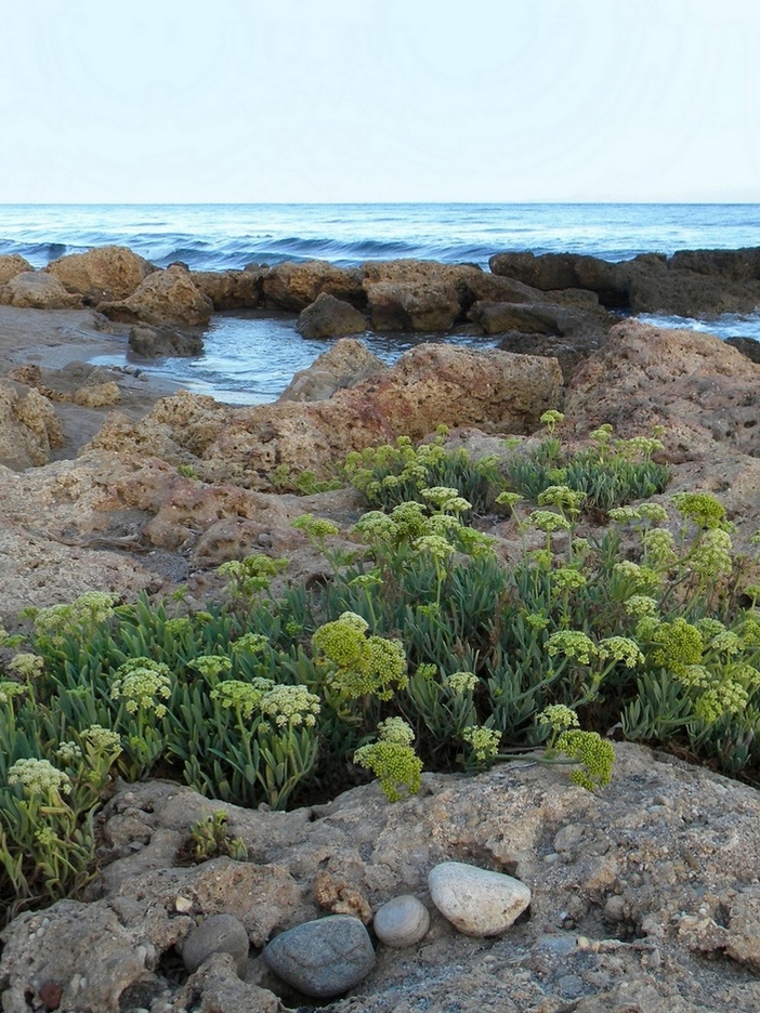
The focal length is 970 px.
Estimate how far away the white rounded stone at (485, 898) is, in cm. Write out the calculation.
Edges: (428, 877), (529, 904)
Actual span ≈ 27.3 cm
Span in the image = √((529 - 428)² + (904 - 877)²) = 105 px
Distance = focal length · actual span / span in the image = 970 · 27.3 / 105 = 252.2 cm
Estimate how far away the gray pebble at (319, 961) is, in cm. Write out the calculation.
Edges: (271, 970), (368, 932)
Actual span ≈ 25.4 cm
Span in the image = √((368 - 271)² + (970 - 932)²) = 104 px
Distance = focal length · actual span / span in the image = 970 · 25.4 / 104 = 236.9 cm
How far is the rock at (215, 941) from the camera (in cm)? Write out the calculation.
Edges: (182, 946), (249, 946)
Actual span ≈ 16.7 cm
Span in the image = 249 - 182 = 67 px
Distance = focal length · actual span / span in the image = 970 · 16.7 / 67 = 241.8 cm
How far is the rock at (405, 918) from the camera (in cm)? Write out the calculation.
Edges: (373, 921), (430, 921)
Actual span ≈ 14.7 cm
Span in the image = 430 - 373 = 57 px
Distance = focal length · actual span / span in the image = 970 · 14.7 / 57 = 250.2 cm
